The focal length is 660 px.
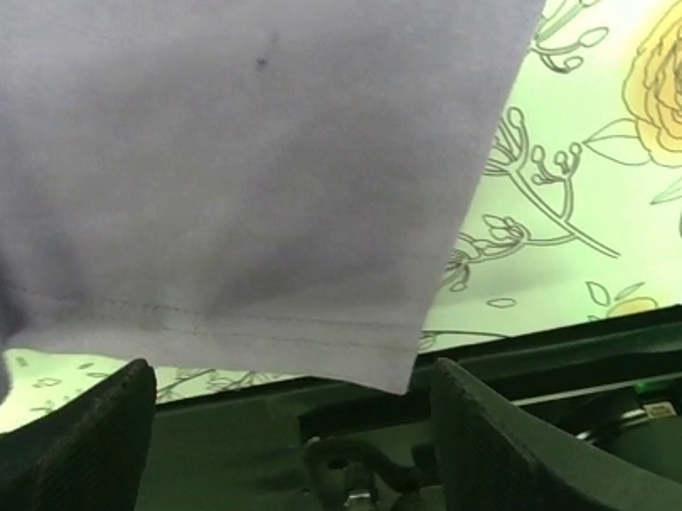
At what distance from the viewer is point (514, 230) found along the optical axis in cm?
15.4

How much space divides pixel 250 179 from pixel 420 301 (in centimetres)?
5.3

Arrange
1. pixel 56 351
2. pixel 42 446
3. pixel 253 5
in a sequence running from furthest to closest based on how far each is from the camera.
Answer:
pixel 56 351 → pixel 253 5 → pixel 42 446

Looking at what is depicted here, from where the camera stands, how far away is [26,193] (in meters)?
0.136

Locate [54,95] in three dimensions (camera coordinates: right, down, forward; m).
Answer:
(-0.055, -0.031, 0.124)

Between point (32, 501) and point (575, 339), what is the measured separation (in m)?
0.142

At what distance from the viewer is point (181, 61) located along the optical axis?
123mm

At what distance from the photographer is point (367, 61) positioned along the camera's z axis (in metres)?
0.126

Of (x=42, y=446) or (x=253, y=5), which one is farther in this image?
(x=253, y=5)

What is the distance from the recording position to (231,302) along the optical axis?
0.520ft

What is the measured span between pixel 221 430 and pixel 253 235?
73mm

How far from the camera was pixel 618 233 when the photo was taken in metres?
0.157

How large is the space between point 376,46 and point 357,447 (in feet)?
0.395

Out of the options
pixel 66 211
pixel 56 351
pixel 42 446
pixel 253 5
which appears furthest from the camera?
pixel 56 351

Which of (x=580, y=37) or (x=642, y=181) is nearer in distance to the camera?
(x=580, y=37)

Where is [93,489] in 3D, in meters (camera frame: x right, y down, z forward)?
(-0.040, 0.038, 0.102)

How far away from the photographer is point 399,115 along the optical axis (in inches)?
5.24

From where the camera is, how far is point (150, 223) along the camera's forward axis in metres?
0.144

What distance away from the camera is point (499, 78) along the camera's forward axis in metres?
0.130

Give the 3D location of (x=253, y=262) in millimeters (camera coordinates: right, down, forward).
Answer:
(-20, 2, 152)

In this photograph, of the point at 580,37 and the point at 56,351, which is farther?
the point at 56,351

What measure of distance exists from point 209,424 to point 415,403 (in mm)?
60

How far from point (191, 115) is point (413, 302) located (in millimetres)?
70
